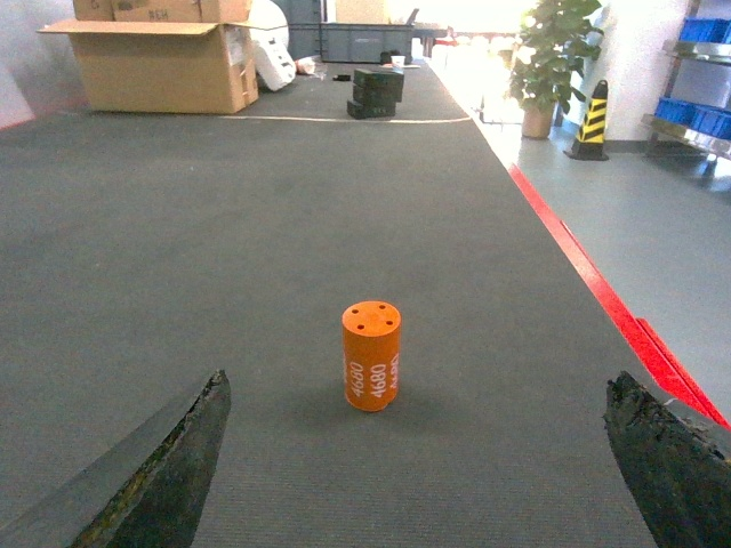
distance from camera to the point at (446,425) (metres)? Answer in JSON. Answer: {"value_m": 0.360}
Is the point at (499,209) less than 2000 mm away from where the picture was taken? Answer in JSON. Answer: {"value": true}
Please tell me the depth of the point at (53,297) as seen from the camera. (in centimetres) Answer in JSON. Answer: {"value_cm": 51.6}
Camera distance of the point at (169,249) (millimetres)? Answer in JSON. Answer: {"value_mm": 625}
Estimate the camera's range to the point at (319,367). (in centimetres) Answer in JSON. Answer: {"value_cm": 41.6}
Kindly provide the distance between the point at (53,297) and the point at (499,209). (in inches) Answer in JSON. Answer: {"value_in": 25.6}
